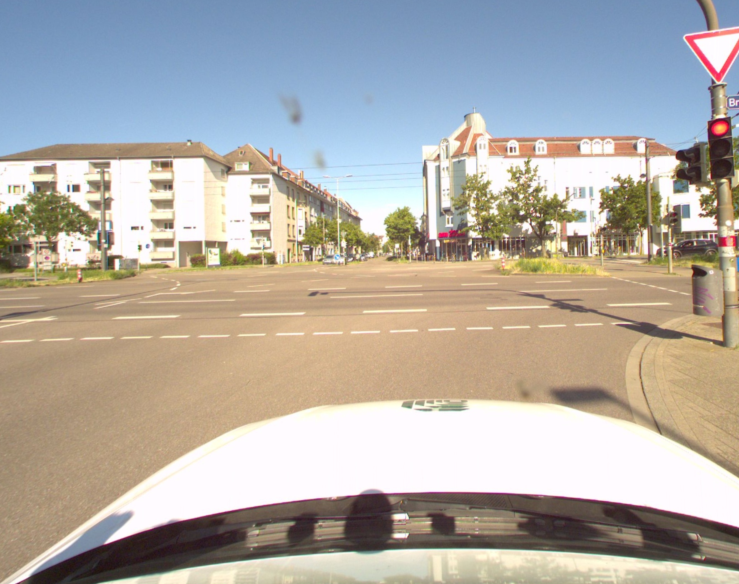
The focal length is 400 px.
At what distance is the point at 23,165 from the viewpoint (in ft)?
196

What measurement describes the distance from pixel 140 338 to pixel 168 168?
2297 inches

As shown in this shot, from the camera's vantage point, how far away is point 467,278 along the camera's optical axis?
18.2m

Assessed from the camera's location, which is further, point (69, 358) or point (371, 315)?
point (371, 315)

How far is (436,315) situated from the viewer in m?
8.84

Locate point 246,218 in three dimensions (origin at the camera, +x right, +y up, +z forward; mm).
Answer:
(-18095, 11299, 64019)

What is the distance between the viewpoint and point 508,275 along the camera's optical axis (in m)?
18.5

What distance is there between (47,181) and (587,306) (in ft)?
230

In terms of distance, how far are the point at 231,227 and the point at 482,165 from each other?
38.7 meters

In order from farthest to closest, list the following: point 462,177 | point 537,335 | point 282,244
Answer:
point 282,244 → point 462,177 → point 537,335

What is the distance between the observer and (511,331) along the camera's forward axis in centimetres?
694

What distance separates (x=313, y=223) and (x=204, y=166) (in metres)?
22.4

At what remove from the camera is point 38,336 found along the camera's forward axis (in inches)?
348

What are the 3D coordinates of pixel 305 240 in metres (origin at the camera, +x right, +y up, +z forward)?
(-10.10, 8.56, 69.07)

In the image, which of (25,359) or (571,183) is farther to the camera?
(571,183)

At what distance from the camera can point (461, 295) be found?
12307 millimetres

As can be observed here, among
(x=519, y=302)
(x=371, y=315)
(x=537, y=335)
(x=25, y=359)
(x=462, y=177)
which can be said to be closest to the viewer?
(x=537, y=335)

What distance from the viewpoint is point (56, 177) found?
59.5 meters

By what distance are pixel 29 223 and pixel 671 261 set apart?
5462 centimetres

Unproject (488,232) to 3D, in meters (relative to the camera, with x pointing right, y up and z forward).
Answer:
(13.00, 6.30, 41.79)

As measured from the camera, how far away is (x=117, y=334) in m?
8.83

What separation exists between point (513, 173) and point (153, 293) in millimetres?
42039

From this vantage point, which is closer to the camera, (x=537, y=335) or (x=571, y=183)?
(x=537, y=335)
